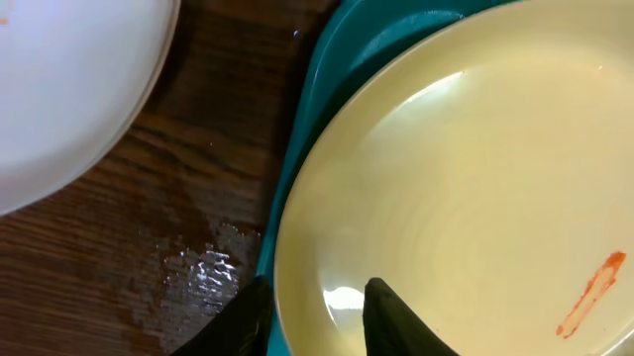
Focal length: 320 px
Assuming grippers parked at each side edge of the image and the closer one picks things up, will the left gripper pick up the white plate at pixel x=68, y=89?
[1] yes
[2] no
1
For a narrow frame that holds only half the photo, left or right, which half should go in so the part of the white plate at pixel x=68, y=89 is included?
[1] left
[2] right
1
